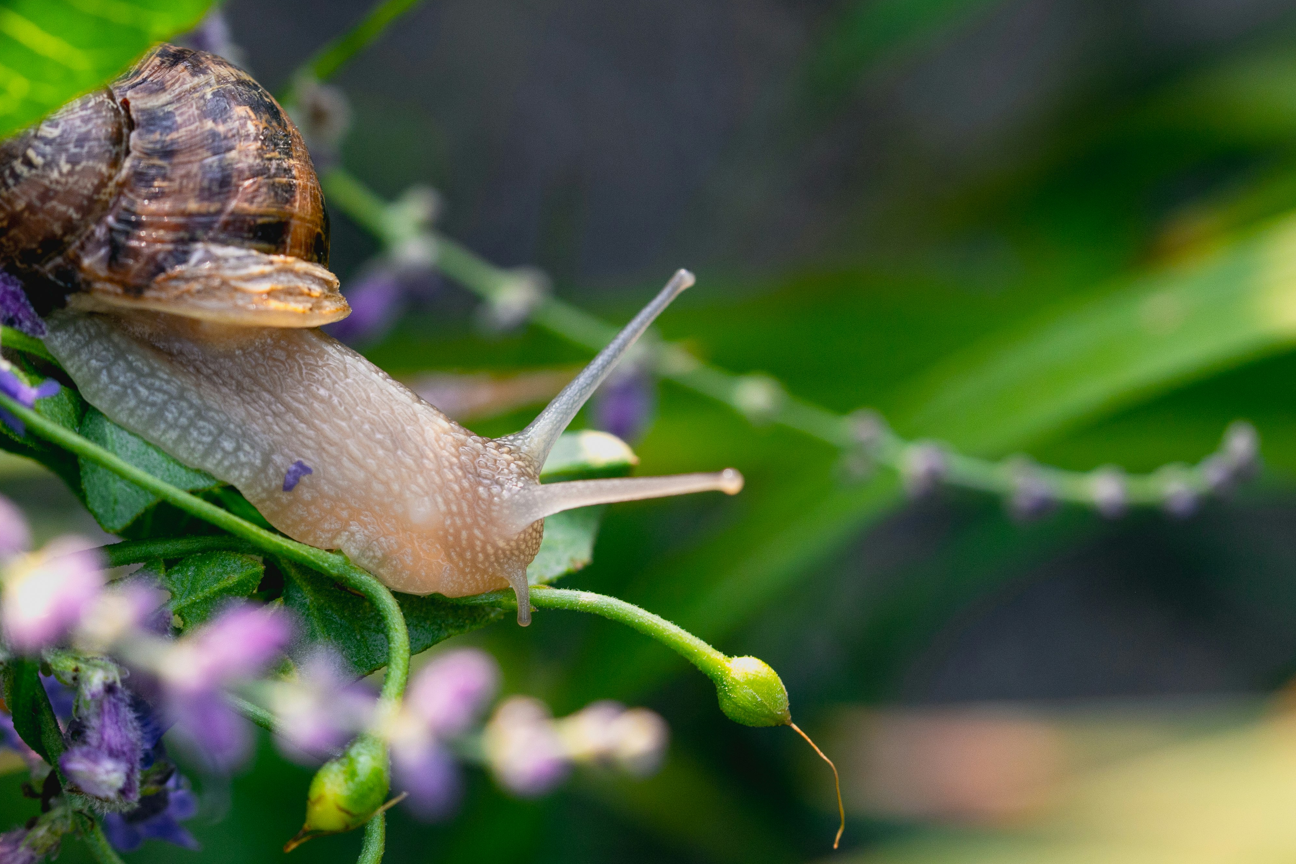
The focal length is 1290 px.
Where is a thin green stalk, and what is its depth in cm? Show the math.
Location: (757, 388)
Opposite edges: (328, 200), (1207, 488)
Apparent span = √((1207 − 328)² + (488 − 200)²) = 925 px
Actual span ≈ 7.0 cm
Depth = focal length × actual span / apparent span = 1290 × 7.0 / 925 = 9.8 cm
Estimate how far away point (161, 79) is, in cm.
6.6
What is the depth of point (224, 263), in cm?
6.6
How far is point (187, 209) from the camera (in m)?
0.066
